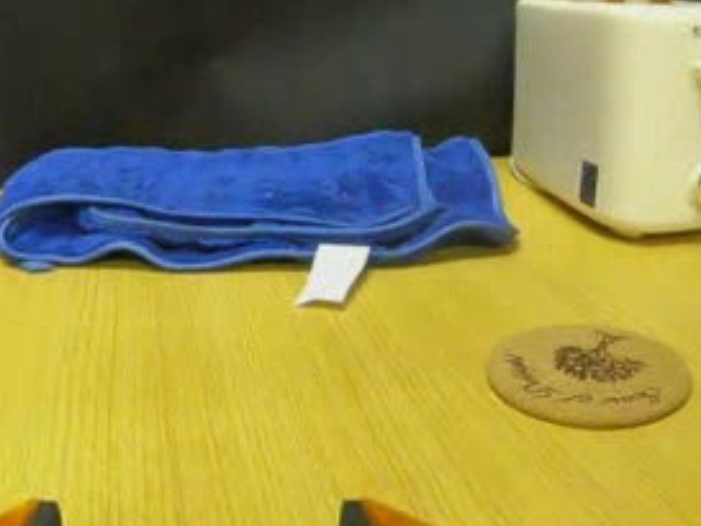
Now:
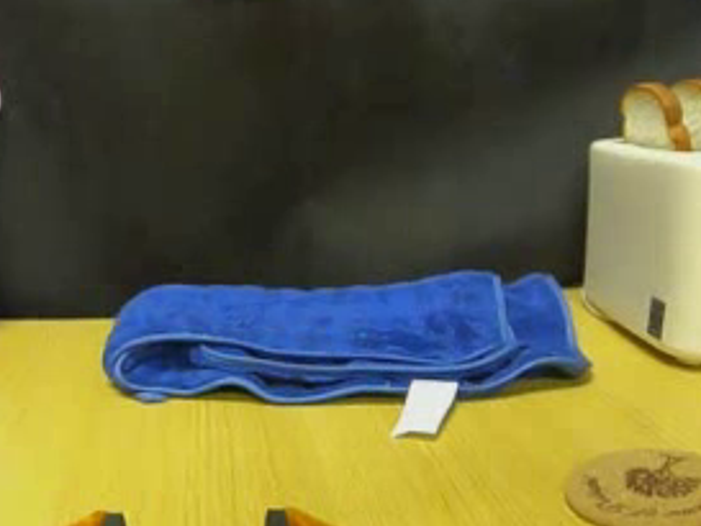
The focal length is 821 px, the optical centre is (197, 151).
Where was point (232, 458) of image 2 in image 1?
[117, 332]
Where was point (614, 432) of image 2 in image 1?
[543, 306]
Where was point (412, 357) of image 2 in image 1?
[320, 220]
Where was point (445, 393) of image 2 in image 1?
[355, 259]
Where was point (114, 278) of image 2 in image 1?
[8, 147]
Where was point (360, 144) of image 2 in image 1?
[269, 4]
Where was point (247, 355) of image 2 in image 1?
[141, 217]
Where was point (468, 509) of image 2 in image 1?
[377, 390]
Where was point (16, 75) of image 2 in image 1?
out of view
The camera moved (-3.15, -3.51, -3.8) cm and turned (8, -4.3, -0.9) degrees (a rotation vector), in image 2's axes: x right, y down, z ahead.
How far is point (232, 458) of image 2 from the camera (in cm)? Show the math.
Same point in image 1: (117, 332)
Lens distortion: too large to triangulate
Estimated depth ≈ 41.3 cm
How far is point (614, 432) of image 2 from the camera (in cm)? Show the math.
Same point in image 1: (543, 306)
Lens distortion: too large to triangulate
Estimated depth ≈ 38.4 cm
